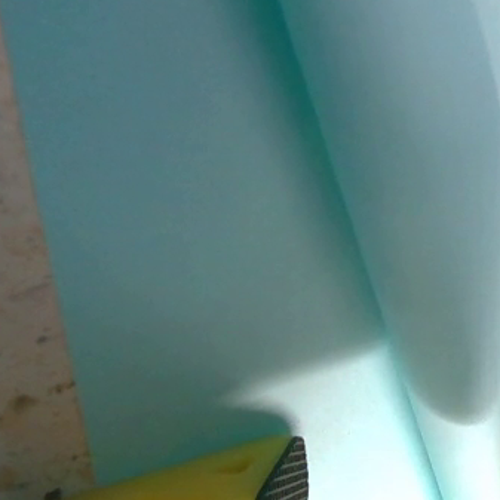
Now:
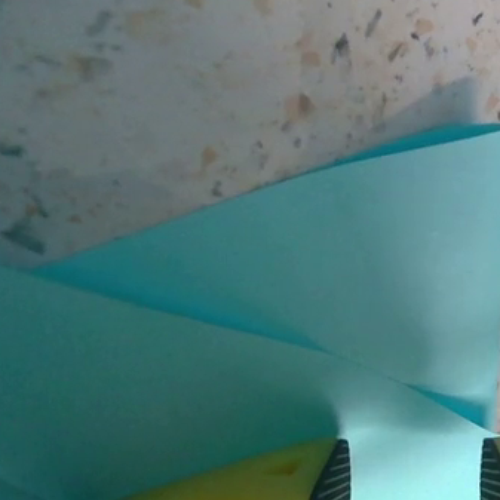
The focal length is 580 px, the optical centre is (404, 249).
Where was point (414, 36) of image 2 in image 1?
out of view
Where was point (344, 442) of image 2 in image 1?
on the gripper
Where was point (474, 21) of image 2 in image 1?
out of view
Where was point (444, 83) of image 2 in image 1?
out of view
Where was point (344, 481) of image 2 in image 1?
on the gripper
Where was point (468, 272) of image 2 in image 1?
out of view
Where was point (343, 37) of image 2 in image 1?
out of view
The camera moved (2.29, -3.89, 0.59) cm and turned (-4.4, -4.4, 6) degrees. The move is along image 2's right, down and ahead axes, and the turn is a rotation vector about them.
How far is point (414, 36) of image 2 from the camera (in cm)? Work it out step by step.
Same point in image 1: out of view, so can't triangulate
Estimated depth ≈ 7.5 cm
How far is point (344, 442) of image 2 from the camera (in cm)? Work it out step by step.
Same point in image 1: it moves with the camera, so can't triangulate
Estimated depth ≈ 8.8 cm
